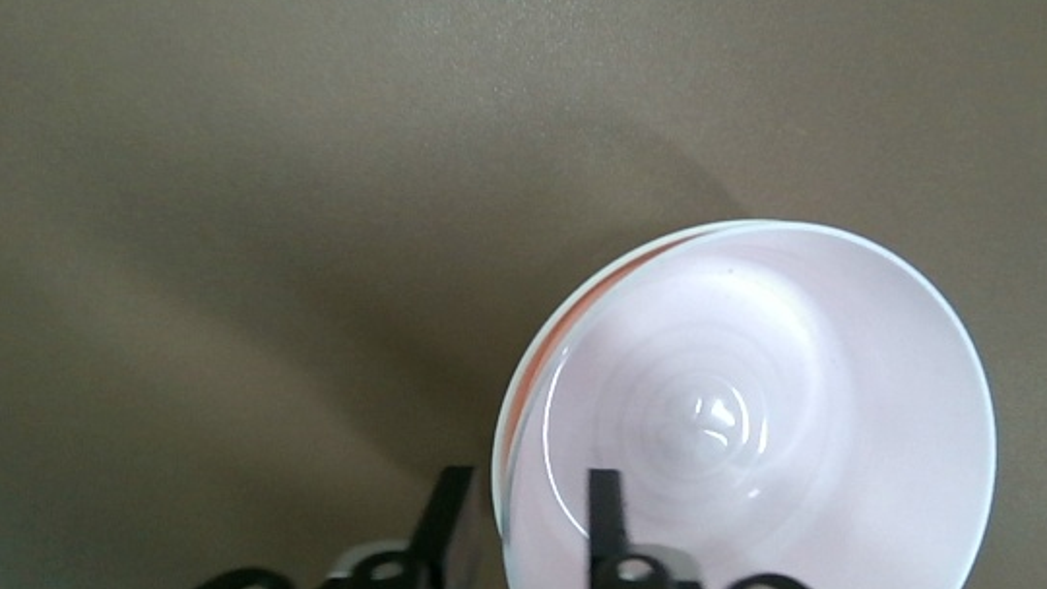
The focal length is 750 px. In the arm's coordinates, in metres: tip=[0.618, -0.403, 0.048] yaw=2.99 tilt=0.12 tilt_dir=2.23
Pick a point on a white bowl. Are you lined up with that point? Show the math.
White bowl: at (518, 425)
Going straight down, the gripper lands at: (528, 461)
Gap right in the picture ~ -0.002 m
Gap up in the picture ~ 0.007 m
Picture right, in the arm's axes = (cos(yaw), sin(yaw)) = (cos(2.99), sin(2.99)) = (-0.989, 0.151)
Picture up, in the arm's axes = (-sin(yaw), cos(yaw)) = (-0.151, -0.989)
Move = gap right * picture right + gap up * picture up = -0.002 * (-0.989, 0.151) + 0.007 * (-0.151, -0.989) = (0.001, -0.007) m
Target = tip + move = (0.618, -0.403) + (0.001, -0.007) = (0.619, -0.410) m
Length of the move = sqrt(0.001**2 + (-0.007)**2) = 0.007 m
Lined up (within 0.02 m)? 0.007 < 0.02, so yes
